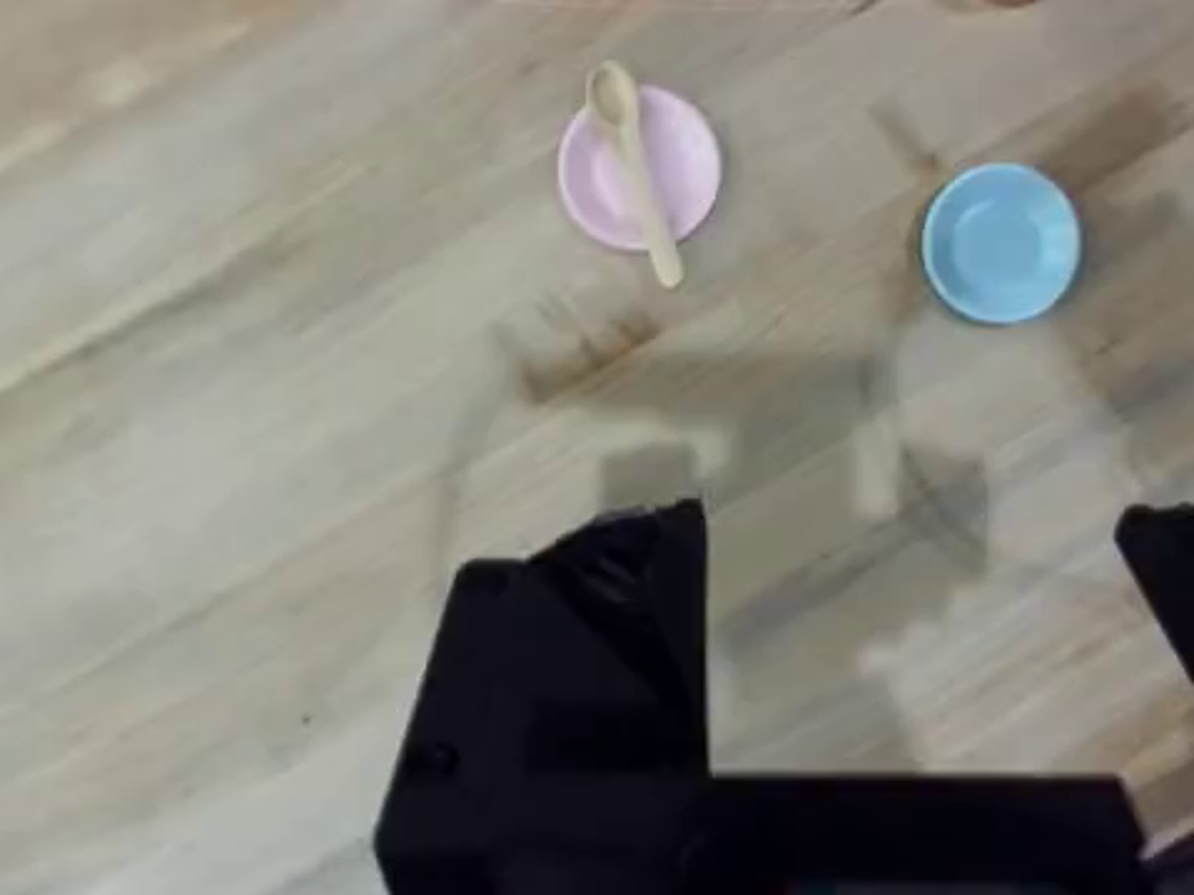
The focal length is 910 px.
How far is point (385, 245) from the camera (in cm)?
45.1
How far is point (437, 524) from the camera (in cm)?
45.4
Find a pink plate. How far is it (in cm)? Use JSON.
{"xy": [679, 138], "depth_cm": 44.8}
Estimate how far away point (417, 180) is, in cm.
45.1
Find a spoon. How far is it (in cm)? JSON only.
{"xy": [611, 86], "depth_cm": 43.7}
